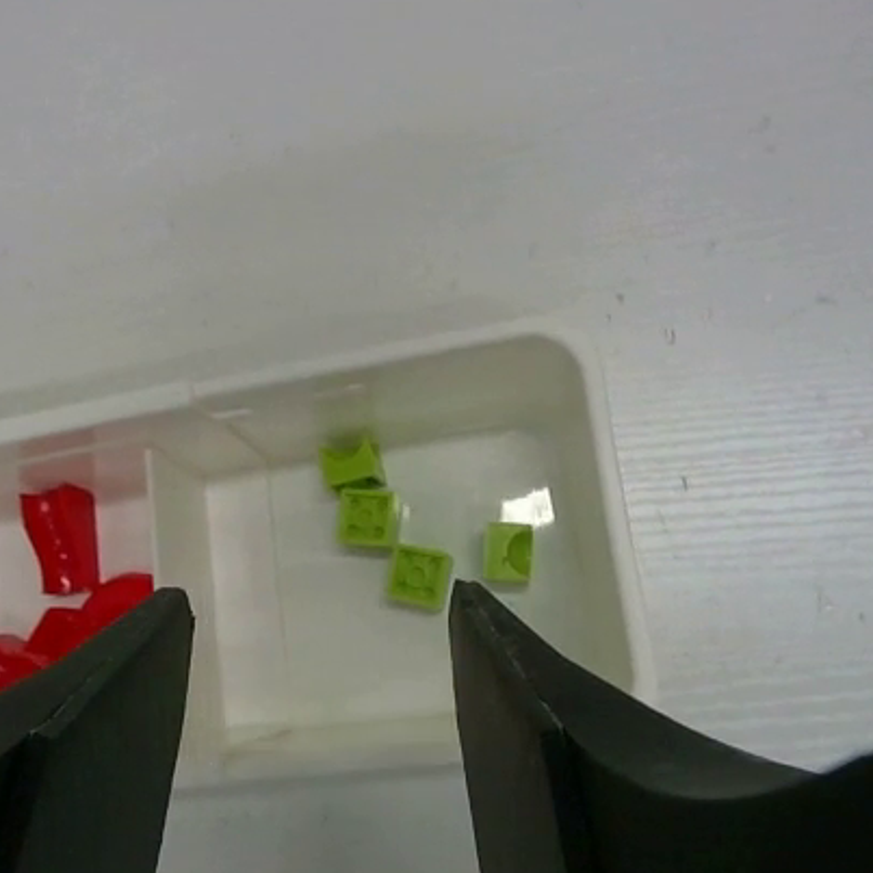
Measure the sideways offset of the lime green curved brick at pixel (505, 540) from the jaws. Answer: Right 49mm.
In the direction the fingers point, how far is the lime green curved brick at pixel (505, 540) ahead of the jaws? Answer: 60mm.
